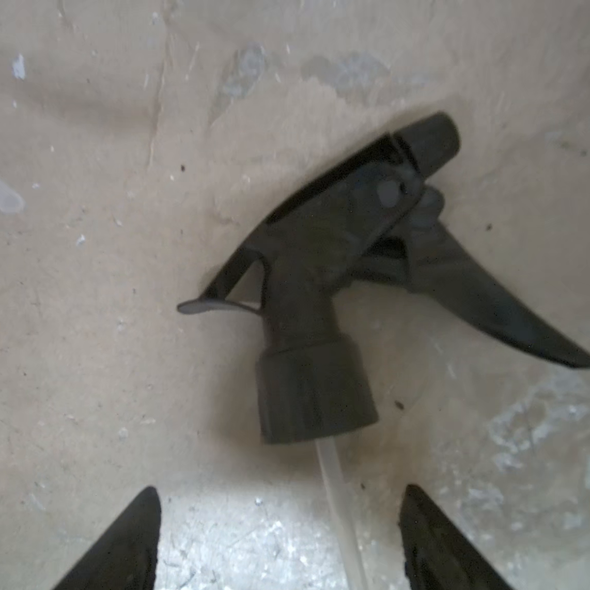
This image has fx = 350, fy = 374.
Input: What forward distance along the approach axis separates the fingertips from the black nozzle at (304,295)? (Unit: cm)
Output: 2.5 centimetres
Input: In the wrist camera, up or down from the end effector centerline, how far is the black nozzle at (304,295)? (Unit: cm)
Output: 4.8 centimetres up
Input: Side offset from my fingertips to the black nozzle at (304,295)? (Unit: cm)
Output: 0.7 centimetres right
